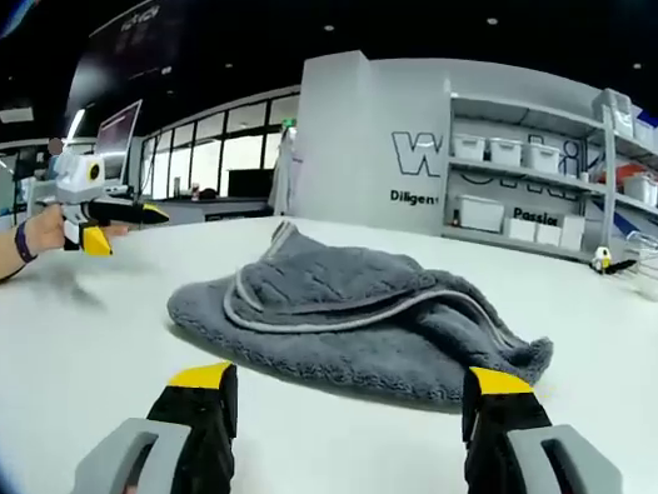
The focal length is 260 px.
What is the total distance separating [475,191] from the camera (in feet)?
7.396

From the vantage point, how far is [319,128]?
2720 millimetres

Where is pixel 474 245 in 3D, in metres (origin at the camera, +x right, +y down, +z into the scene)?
(0.517, -0.005, 0.843)

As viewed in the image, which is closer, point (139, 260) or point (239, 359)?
point (239, 359)

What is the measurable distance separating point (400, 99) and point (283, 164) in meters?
1.425

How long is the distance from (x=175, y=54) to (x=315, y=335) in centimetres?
380.0

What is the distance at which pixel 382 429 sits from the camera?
0.122 metres

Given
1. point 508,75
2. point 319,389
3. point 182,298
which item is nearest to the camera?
point 319,389

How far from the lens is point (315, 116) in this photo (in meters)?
2.709

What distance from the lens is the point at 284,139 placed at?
8.634 ft

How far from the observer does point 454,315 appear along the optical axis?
0.198 metres

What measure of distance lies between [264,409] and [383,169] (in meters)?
2.717

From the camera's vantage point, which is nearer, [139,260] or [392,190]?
[139,260]

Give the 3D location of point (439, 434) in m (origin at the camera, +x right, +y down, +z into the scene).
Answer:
(0.062, 0.108, 0.114)

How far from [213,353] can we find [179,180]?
2.868 m

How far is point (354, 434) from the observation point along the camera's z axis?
0.118m

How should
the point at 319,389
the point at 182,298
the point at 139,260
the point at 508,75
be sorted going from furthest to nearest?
the point at 508,75
the point at 139,260
the point at 182,298
the point at 319,389

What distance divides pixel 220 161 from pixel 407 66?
134.88 inches

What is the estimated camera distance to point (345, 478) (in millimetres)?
89

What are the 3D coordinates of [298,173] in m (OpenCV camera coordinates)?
(-0.342, -0.812, 2.836)

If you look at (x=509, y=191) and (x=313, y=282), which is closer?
(x=313, y=282)

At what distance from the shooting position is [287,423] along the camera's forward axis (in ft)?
0.406

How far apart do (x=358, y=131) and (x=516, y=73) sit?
1950 mm
